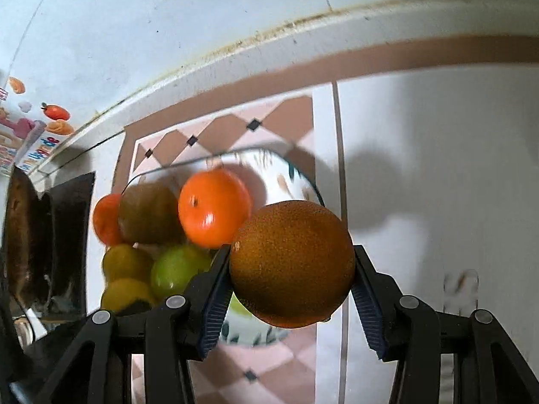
Prompt: In this photo, which edge of the lemon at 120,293 faces toward the yellow-brown fruit at 291,267: right or left?
Response: right

Prompt: Splitting the image with a vertical line between the yellow-brown fruit at 291,267 and the lemon, is the lemon in the right or left part?
Response: left

Prompt: Comparing closeness to the camera, which of these claims is accurate: the lemon is nearer or the yellow-brown fruit at 291,267 is nearer?
Response: the yellow-brown fruit is nearer

